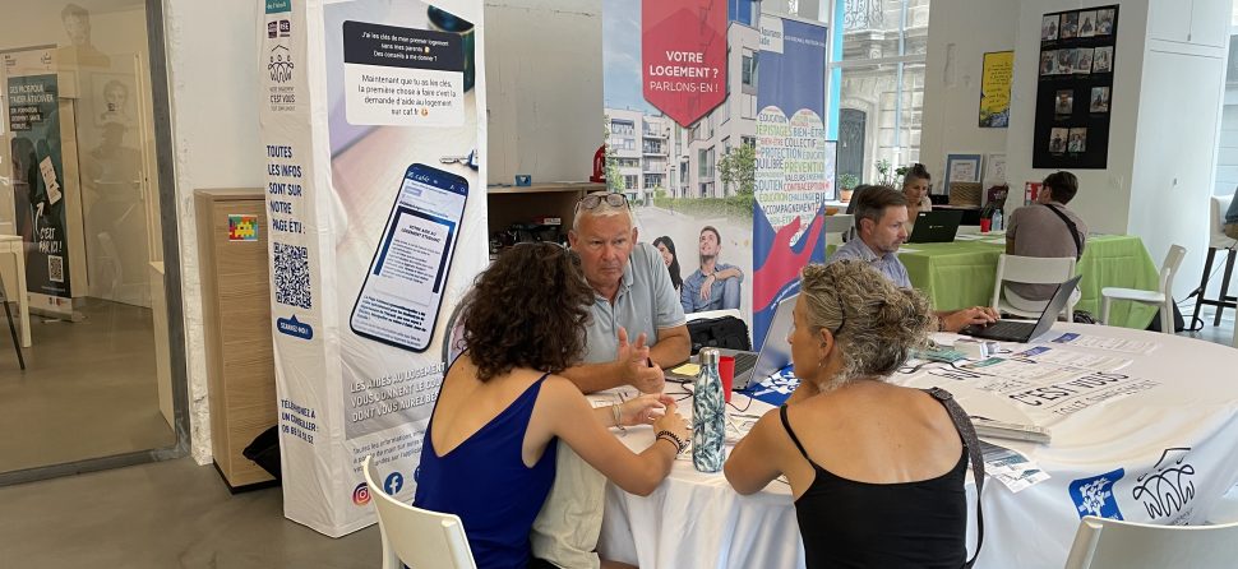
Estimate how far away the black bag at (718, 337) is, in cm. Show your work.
Edge pixels: (689, 336), (748, 332)
Real span: about 20.7 cm
Span in pixels = sqrt((748 - 689)^2 + (336 - 332)^2) = 59 px
Focal length: about 920 px
Depth = focal length * real span / span in pixels = 920 * 20.7 / 59 = 322.8 cm
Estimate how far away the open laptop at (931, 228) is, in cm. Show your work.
Edge pixels: (906, 241), (962, 212)
Real span: about 45.4 cm
Span in pixels = sqrt((962 - 906)^2 + (241 - 212)^2) = 63 px
Depth = focal length * real span / span in pixels = 920 * 45.4 / 63 = 663.0 cm
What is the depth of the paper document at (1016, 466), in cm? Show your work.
Edge pixels: (982, 441), (1042, 482)
Real span: about 15.9 cm
Span in pixels = sqrt((1042 - 982)^2 + (482 - 441)^2) = 73 px
Depth = focal length * real span / span in pixels = 920 * 15.9 / 73 = 200.4 cm
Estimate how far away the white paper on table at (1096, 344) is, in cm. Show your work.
Edge pixels: (1054, 337), (1154, 349)
Real span: about 35.7 cm
Span in pixels = sqrt((1154 - 1054)^2 + (349 - 337)^2) = 101 px
Depth = focal length * real span / span in pixels = 920 * 35.7 / 101 = 325.2 cm
